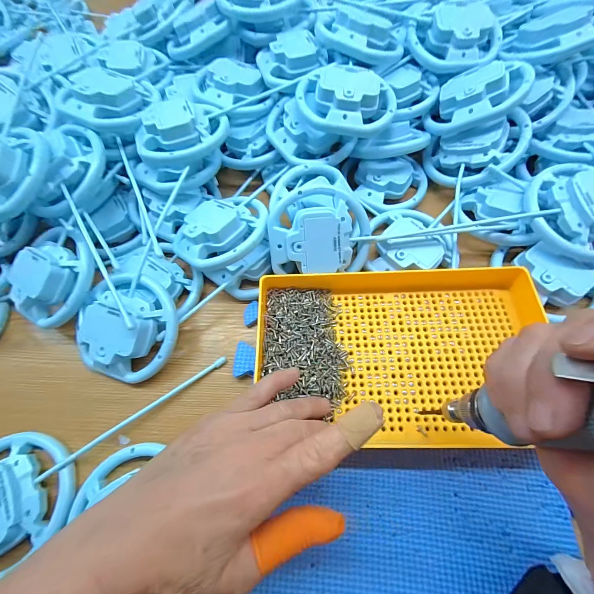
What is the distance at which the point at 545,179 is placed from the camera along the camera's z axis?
293 mm

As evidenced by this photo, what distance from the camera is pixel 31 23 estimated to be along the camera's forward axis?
24.87 inches

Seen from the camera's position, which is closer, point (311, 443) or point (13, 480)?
point (311, 443)

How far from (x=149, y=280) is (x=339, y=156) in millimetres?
244

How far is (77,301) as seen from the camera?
28.3 centimetres

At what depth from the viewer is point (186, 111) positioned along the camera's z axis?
308 mm

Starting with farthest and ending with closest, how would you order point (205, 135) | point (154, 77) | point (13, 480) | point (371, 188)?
point (154, 77)
point (371, 188)
point (205, 135)
point (13, 480)

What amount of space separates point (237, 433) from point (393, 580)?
164 millimetres

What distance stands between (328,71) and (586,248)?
0.987 feet

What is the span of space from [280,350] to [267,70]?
1.088ft

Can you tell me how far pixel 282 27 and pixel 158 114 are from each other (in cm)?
20.4

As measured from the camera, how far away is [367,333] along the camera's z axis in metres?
0.275

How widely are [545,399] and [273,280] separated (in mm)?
216

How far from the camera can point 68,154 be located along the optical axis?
299mm

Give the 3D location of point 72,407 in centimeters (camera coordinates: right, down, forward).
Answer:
(-40.7, 20.1, 53.0)

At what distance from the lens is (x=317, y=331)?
10.67 inches

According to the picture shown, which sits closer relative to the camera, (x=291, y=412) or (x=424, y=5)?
(x=291, y=412)

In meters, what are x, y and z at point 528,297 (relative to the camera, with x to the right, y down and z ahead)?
(0.205, 0.001, 0.259)

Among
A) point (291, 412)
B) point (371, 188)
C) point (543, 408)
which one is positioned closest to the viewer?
point (543, 408)

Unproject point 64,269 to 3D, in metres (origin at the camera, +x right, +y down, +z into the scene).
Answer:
(-0.224, -0.026, 0.282)

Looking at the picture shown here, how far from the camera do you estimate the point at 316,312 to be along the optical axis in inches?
11.11

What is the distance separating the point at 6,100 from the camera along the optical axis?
0.320 meters
